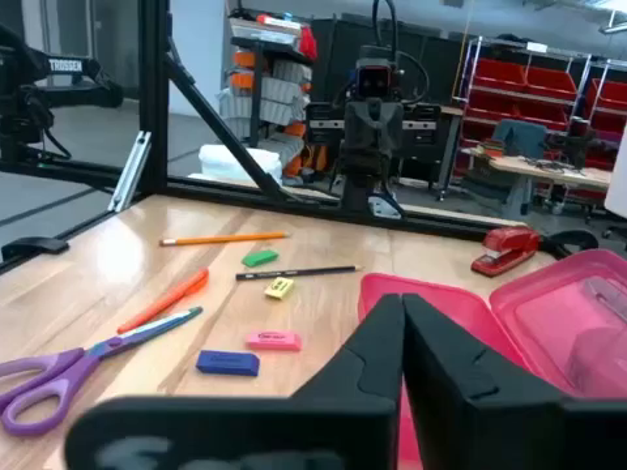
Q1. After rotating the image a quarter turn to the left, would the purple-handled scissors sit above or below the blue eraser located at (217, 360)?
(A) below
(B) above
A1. (A) below

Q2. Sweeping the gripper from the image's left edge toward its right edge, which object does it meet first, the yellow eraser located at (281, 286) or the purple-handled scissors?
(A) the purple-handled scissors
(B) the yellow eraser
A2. (A) the purple-handled scissors

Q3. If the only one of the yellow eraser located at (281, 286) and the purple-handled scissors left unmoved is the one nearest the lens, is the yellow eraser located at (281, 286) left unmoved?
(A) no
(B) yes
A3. (A) no

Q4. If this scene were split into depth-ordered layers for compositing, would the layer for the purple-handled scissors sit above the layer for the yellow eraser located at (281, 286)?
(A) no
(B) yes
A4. (B) yes

